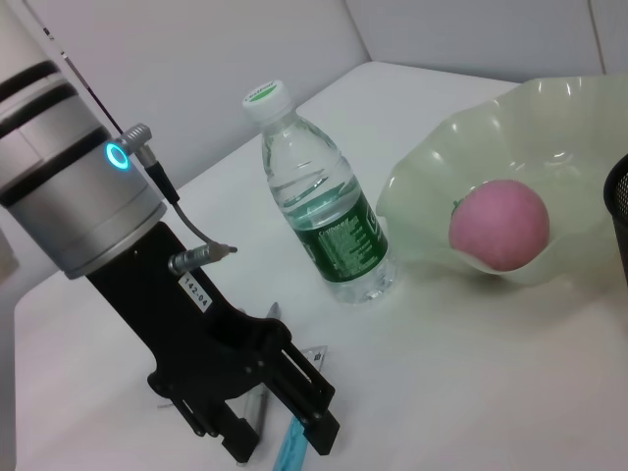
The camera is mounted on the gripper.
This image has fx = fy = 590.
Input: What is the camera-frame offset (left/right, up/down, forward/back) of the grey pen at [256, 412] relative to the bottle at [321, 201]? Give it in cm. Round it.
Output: 4 left; 15 down; 0 forward
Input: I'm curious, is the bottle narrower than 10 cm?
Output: yes
